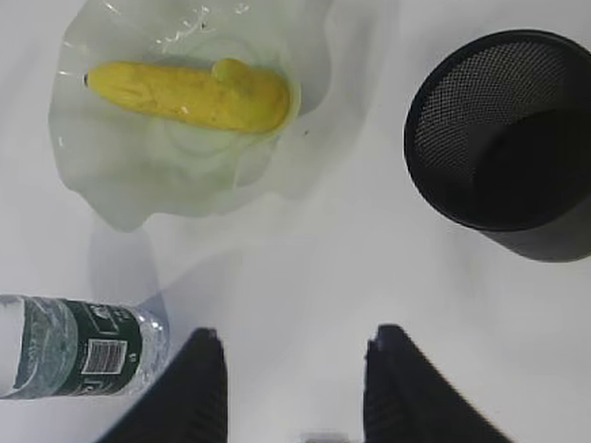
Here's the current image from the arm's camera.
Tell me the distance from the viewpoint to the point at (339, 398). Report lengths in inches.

15.2 in.

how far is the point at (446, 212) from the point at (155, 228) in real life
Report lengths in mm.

265 mm.

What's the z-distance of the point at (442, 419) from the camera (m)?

0.086 m.

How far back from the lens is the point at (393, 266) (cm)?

37.9 cm.

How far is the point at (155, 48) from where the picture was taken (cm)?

48.8 cm.

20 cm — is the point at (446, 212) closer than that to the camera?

No.

